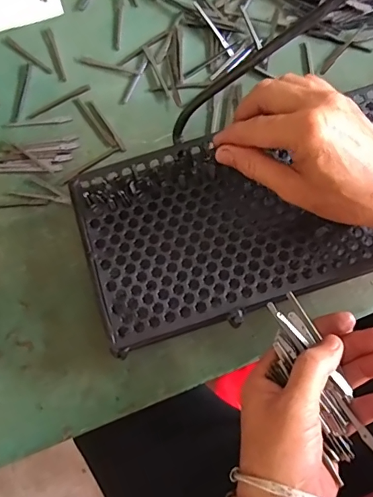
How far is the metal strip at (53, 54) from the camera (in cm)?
46.2
